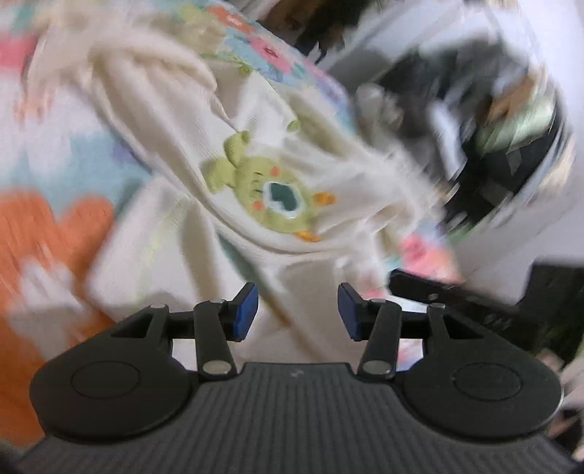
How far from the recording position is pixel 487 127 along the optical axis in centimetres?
118.6

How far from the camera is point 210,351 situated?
0.066 meters

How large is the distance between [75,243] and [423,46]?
1776mm

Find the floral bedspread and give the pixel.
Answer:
(54, 218)

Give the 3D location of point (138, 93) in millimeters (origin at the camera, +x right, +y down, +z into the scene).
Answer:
(-161, -136, 220)

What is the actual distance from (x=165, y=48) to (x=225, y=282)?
25.5 centimetres

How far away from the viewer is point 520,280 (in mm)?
2513

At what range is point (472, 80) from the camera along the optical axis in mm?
1034

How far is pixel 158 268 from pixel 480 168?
1.725 metres

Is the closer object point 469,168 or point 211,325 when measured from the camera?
point 211,325

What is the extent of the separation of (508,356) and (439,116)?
83.4cm

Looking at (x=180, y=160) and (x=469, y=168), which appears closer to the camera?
(x=180, y=160)

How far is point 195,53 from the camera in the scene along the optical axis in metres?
0.261

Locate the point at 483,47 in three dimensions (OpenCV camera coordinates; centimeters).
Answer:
(107.6, -102.9, 101.1)

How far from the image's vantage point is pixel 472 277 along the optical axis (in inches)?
116.09

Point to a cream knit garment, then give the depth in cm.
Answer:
(270, 197), 29.2 cm

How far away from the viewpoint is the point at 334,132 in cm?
37.1

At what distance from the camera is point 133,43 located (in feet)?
0.641

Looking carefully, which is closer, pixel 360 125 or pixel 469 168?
pixel 360 125
